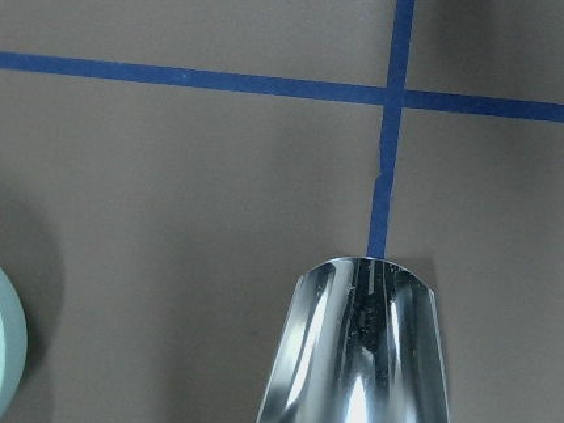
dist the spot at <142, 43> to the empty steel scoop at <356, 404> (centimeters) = 23.3
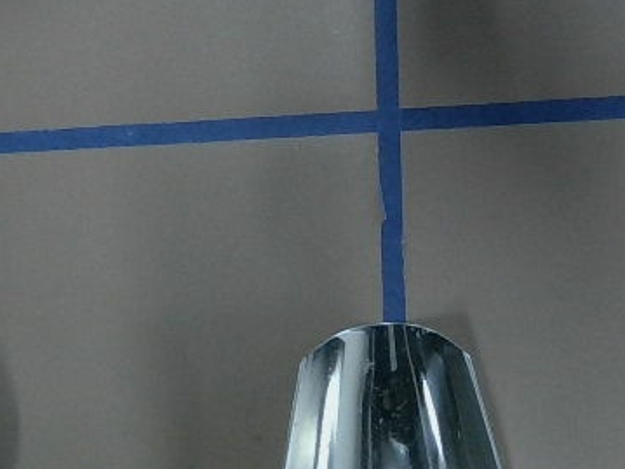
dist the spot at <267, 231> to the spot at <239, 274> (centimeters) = 2.3
